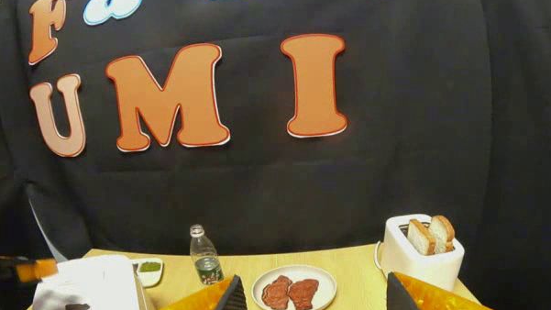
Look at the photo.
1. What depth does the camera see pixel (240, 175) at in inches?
The scene depth at pixel (240, 175) is 32.1 inches.
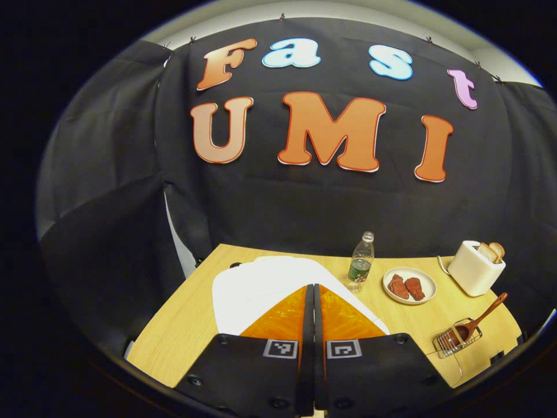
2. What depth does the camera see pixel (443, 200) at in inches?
The scene depth at pixel (443, 200) is 20.8 inches.
